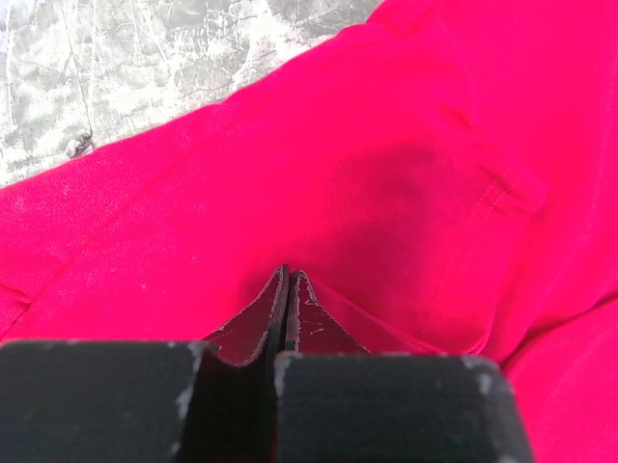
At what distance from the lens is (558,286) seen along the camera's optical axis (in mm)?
171

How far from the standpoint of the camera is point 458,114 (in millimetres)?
151

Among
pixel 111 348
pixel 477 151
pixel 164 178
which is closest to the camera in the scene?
pixel 111 348

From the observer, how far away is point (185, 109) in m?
0.149

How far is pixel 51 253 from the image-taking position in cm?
13.3

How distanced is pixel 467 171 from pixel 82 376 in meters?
0.157

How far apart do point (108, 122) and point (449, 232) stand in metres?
0.145

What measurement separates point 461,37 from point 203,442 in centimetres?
17.6

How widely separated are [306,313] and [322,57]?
9.8 cm

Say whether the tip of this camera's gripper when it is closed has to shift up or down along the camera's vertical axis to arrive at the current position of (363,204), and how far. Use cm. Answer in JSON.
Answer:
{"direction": "up", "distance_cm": 3.0}

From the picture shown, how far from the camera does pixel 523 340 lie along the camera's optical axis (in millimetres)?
171

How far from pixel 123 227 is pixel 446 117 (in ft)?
0.427

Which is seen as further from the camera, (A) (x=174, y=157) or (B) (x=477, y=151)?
(B) (x=477, y=151)

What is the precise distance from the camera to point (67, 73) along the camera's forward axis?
142mm

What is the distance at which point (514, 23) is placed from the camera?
16.3 cm

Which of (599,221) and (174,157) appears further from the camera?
(599,221)

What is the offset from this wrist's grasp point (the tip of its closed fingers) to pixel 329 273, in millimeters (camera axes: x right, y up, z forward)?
(15, 2, 4)

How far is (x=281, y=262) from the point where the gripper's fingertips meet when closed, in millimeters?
8

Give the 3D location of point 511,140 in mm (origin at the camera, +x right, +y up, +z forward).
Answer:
(90, 41, 165)

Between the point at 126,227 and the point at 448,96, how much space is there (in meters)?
0.131

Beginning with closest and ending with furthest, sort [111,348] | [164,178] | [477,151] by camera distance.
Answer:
[111,348]
[164,178]
[477,151]

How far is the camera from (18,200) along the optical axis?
12.8 centimetres

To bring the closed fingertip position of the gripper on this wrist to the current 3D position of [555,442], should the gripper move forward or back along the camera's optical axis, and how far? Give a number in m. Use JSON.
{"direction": "forward", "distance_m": 0.025}

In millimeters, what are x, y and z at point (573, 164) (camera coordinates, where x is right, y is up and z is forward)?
(117, 31, 165)

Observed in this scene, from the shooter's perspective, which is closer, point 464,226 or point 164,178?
point 164,178

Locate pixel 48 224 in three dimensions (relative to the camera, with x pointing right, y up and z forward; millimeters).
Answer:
(-90, 3, 130)

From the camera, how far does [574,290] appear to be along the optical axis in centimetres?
17.3
